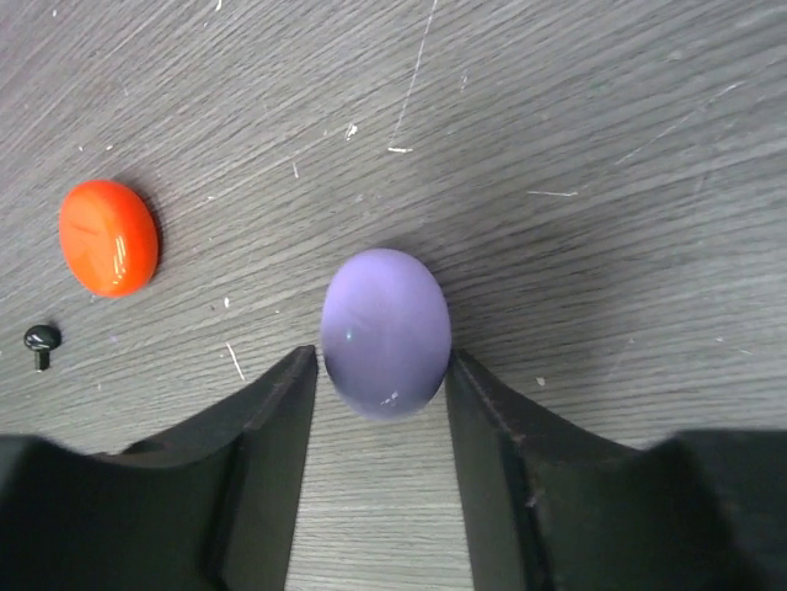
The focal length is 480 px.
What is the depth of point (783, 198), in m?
0.105
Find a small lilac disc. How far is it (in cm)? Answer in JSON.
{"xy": [386, 323], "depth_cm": 12.7}
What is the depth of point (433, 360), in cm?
12.9
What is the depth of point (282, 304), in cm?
18.0
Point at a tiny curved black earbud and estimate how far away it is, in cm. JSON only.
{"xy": [42, 339], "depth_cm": 25.4}
